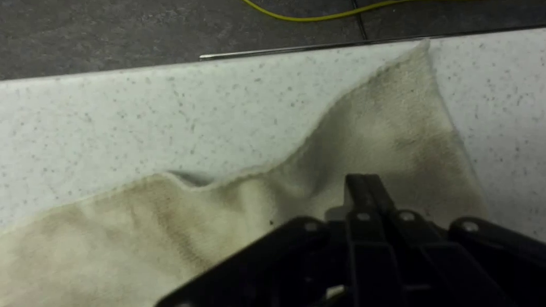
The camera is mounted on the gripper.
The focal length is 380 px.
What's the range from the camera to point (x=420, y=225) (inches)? 4.8in
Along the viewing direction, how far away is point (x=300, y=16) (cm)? 106.1cm
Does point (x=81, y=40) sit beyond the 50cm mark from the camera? Yes
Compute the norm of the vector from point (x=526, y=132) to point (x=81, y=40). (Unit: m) 1.238m
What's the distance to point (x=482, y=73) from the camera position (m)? 0.180m
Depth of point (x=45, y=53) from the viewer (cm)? 116.7cm
